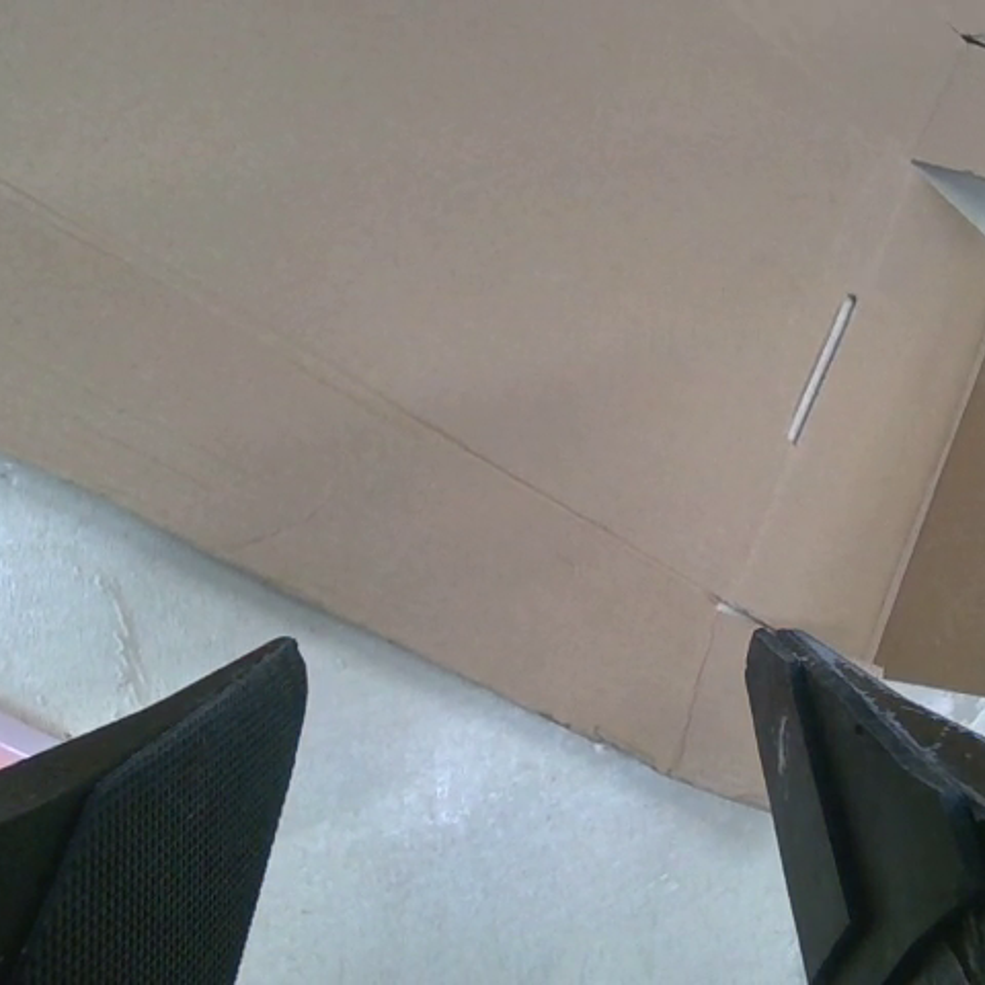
Question: How long is a straight line from the fingertips to the cardboard at [378, 276]? No need to be exact.
Answer: I estimate 14 centimeters.

